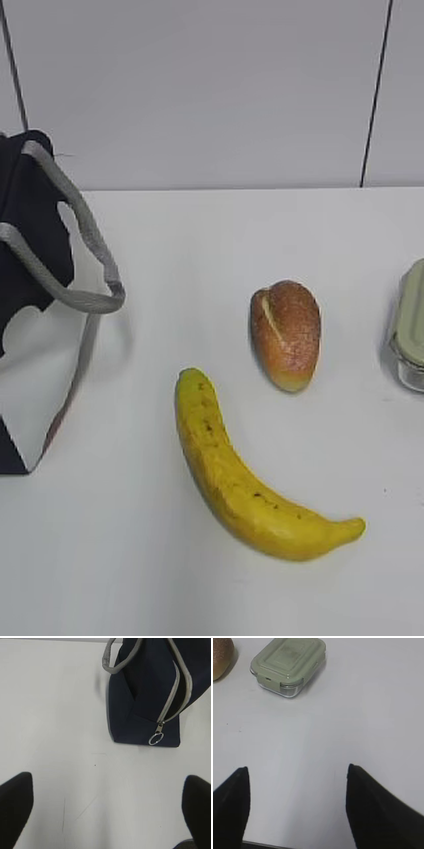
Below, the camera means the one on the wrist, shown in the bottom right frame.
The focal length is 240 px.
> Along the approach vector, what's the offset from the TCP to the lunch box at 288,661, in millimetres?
345
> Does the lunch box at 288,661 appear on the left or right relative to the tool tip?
left
